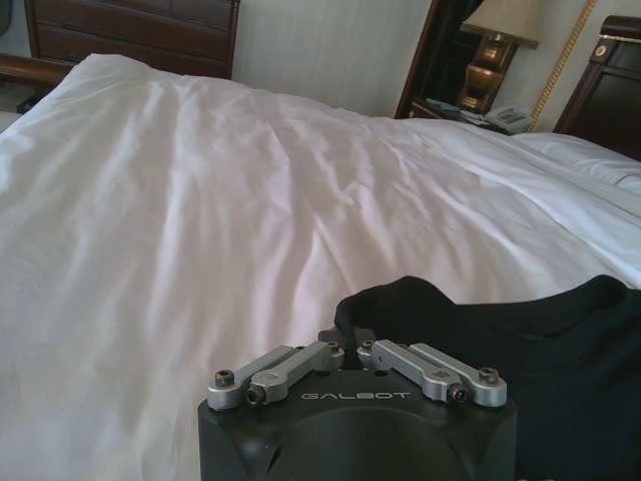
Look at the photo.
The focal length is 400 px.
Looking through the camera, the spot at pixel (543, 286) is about 616 millimeters away.
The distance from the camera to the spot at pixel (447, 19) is 3103 millimeters.
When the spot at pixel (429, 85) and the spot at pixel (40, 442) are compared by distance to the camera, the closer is the spot at pixel (40, 442).
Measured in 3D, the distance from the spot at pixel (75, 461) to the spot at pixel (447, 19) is 3629 millimeters.
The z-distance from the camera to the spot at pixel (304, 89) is 3268 millimeters.
